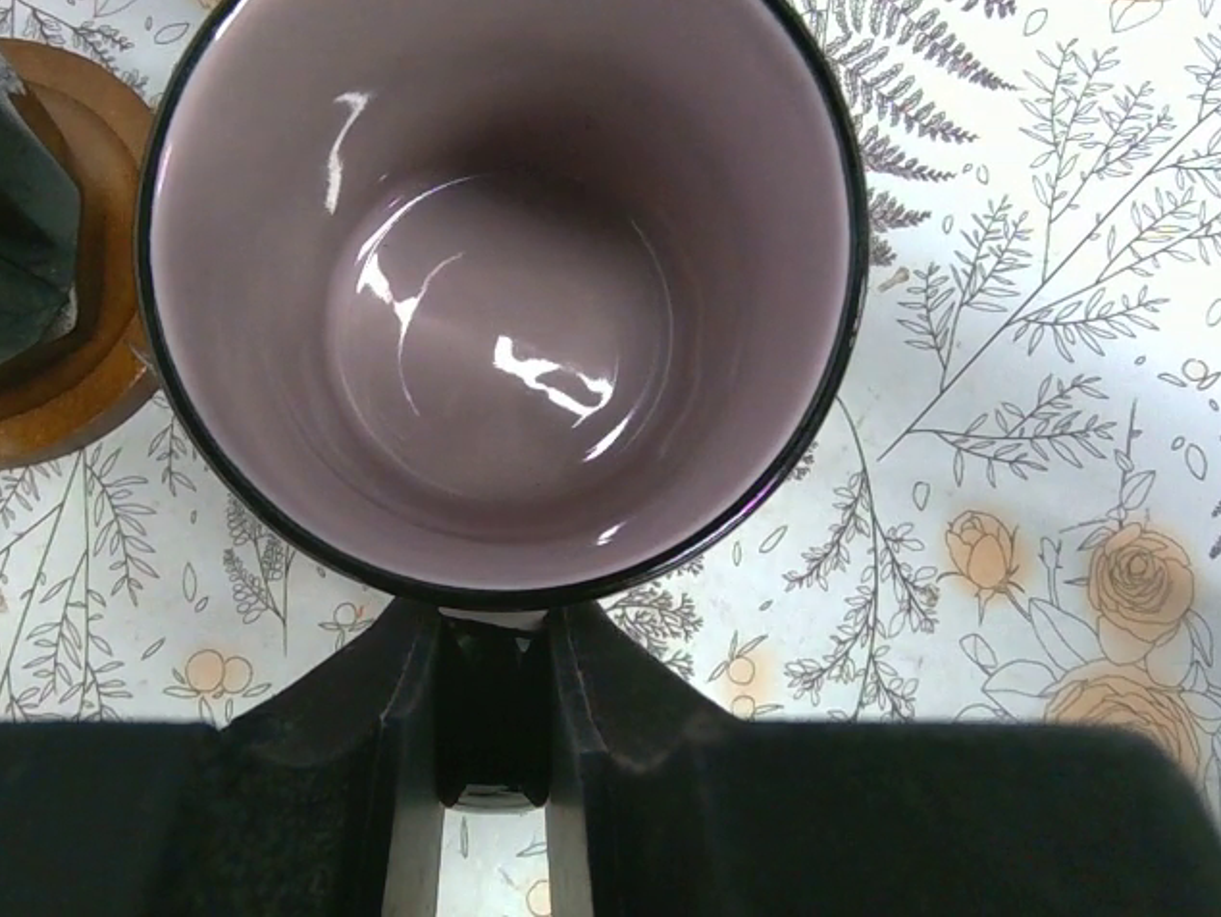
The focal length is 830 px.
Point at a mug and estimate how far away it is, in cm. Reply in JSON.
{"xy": [499, 266], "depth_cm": 14.3}
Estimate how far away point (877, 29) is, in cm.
21.9
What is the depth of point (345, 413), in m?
0.138
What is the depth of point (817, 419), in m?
0.102
